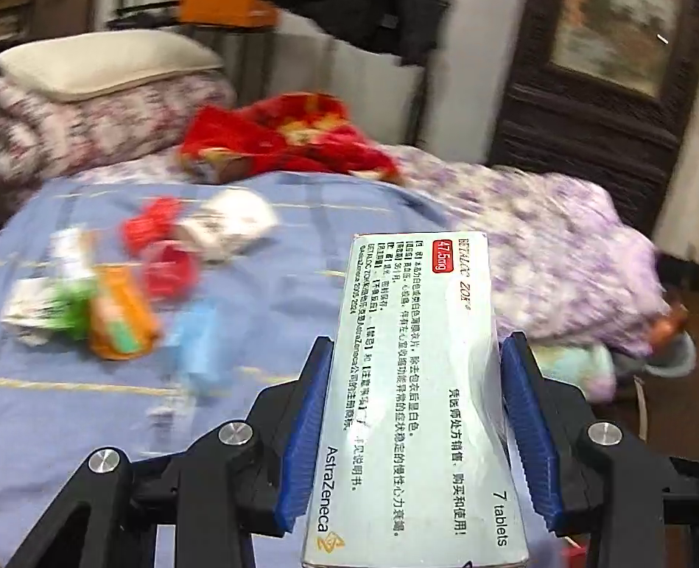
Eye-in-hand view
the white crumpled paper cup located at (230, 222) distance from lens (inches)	16.5
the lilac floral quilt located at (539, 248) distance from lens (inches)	30.1
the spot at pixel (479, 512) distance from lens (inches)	3.4
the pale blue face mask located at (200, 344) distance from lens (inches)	11.4
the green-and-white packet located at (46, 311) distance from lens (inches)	11.8
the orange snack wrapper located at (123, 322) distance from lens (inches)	12.2
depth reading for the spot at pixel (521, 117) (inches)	47.0
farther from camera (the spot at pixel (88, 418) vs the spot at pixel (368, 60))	spot at pixel (368, 60)
